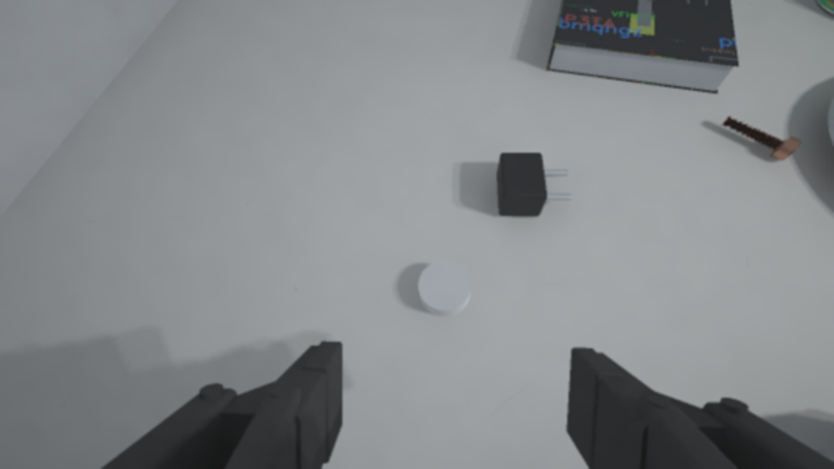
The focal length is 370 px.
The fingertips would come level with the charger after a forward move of 12.1 centimeters.
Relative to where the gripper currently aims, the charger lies 5.1 centimeters to the right and 6.5 centimeters up.
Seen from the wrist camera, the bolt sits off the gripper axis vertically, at 9.5 centimeters up.
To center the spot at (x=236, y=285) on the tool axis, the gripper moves 12.7 centimeters to the left and 0.2 centimeters up.
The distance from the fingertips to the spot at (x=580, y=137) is 22.4 centimeters.
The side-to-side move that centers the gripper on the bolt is 21.6 centimeters to the right.
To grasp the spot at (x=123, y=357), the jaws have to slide left.
